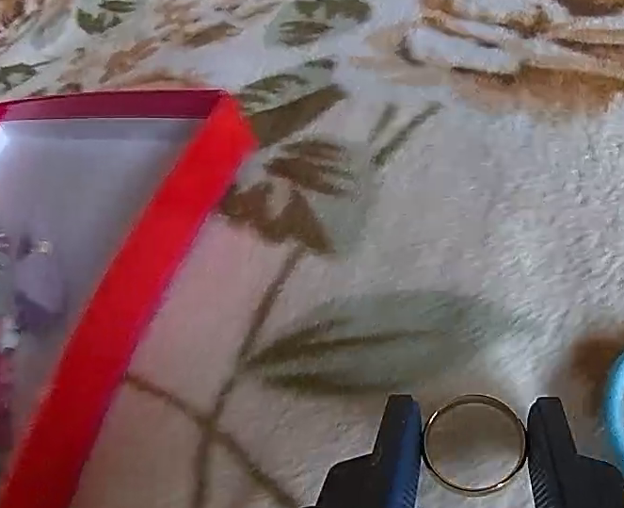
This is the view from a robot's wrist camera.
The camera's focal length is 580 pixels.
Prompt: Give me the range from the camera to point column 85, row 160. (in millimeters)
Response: 273 mm.

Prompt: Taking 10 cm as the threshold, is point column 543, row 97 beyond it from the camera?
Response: Yes.

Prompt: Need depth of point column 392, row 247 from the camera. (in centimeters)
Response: 16.9 cm.

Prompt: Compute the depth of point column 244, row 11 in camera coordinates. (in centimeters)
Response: 31.5 cm.

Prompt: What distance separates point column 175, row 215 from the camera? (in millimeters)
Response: 198 mm.

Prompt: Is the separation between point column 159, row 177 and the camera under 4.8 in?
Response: No.

